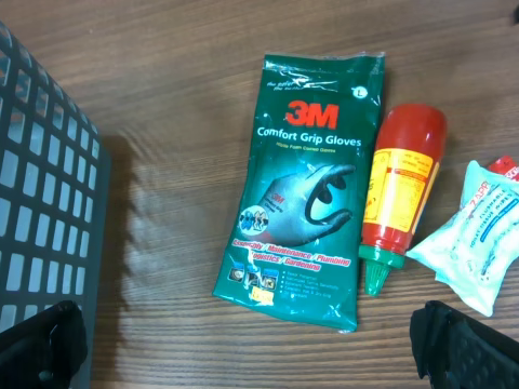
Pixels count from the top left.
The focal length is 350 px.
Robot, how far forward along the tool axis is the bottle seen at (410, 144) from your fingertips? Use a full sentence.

Along the tool axis, the bottle seen at (410, 144) sits beyond the tool tip by 22.9 cm.

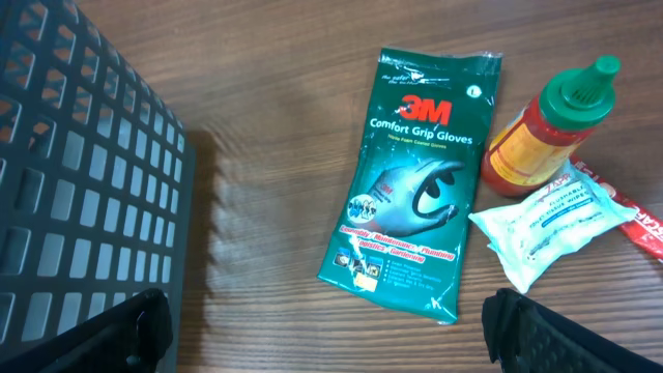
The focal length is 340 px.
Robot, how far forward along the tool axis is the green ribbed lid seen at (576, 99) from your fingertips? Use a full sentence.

Along the tool axis, the green ribbed lid seen at (576, 99) sits beyond the tool tip by 14.5 cm.

